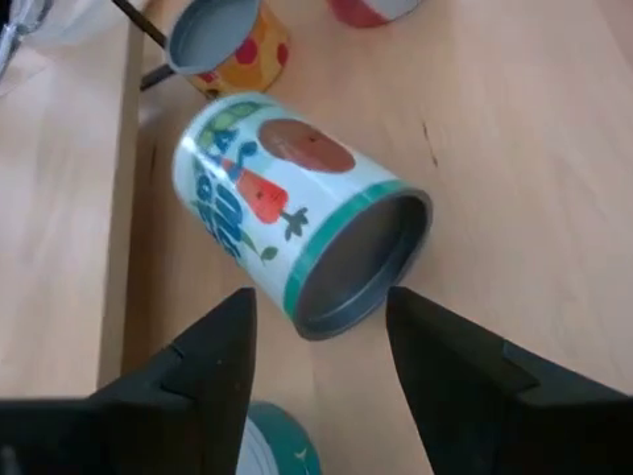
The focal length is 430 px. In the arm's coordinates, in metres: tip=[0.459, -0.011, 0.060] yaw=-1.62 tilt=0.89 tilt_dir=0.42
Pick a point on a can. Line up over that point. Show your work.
Can: pixel (309, 213)
Spot straight below the gripper: (404, 348)
Gap right in the image ≈ -0.008 m
Gap up in the image ≈ 0.032 m
Image right, in the arm's axes = (cos(yaw), sin(yaw)) = (cos(-1.62), sin(-1.62)) = (-0.049, -0.999)
Image up, in the arm's axes = (-sin(yaw), cos(yaw)) = (0.999, -0.049)
Move = gap right * image right + gap up * image up = -0.008 * (-0.049, -0.999) + 0.032 * (0.999, -0.049) = (0.032, 0.006) m
Goal = tip + move = (0.459, -0.011) + (0.032, 0.006) = (0.491, -0.005) m
Length of the move = sqrt(0.032^2 + 0.006^2) = 0.033 m
Lined up already (within 0.02 m)? 0.033 >= 0.02, so no
